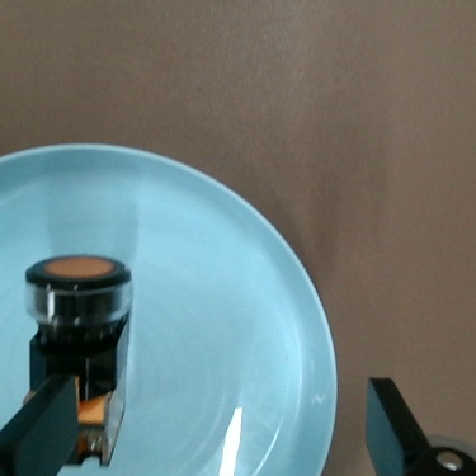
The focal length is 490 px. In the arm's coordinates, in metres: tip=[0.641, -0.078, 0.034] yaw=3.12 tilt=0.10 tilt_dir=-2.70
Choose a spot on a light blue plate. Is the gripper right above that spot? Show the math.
Light blue plate: pixel (227, 429)
Where the gripper would land: (219, 368)
Offset right in the image: about 0.003 m
Offset up in the image: about -0.026 m
Image right, in the arm's axes = (cos(yaw), sin(yaw)) = (cos(3.12), sin(3.12)) = (-1.000, 0.022)
Image up, in the arm's axes = (-sin(yaw), cos(yaw)) = (-0.022, -1.000)
Move = offset right * image right + offset up * image up = 0.003 * (-1.000, 0.022) + (-0.026) * (-0.022, -1.000) = (-0.002, 0.026) m
Goal = tip + move = (0.641, -0.078) + (-0.002, 0.026) = (0.639, -0.052) m
Length of the move = sqrt((-0.002)^2 + 0.026^2) = 0.026 m
Lined up (within 0.02 m)? 0.026 >= 0.02, so no
